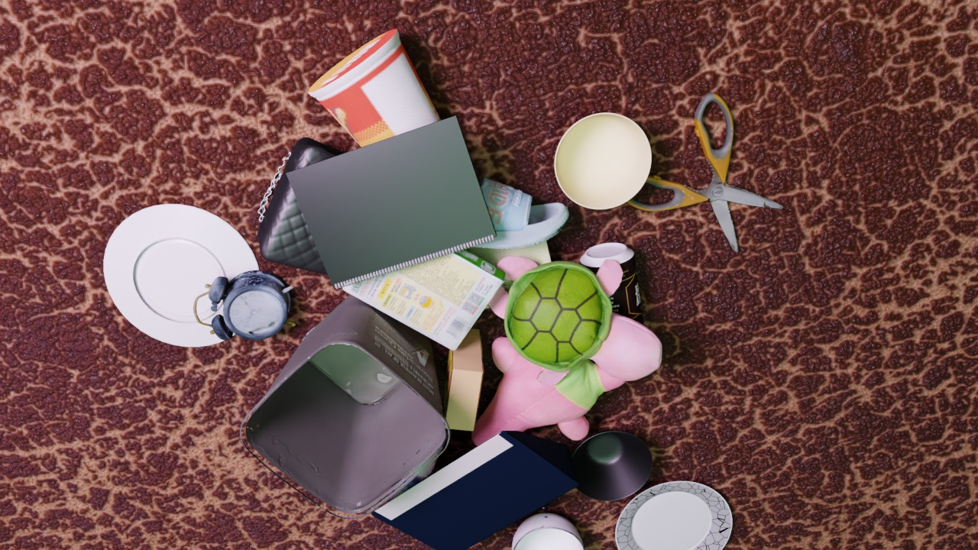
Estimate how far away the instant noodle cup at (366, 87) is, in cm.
83.1
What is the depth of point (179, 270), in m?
0.942
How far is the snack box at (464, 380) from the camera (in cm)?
95.8
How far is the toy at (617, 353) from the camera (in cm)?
89.1
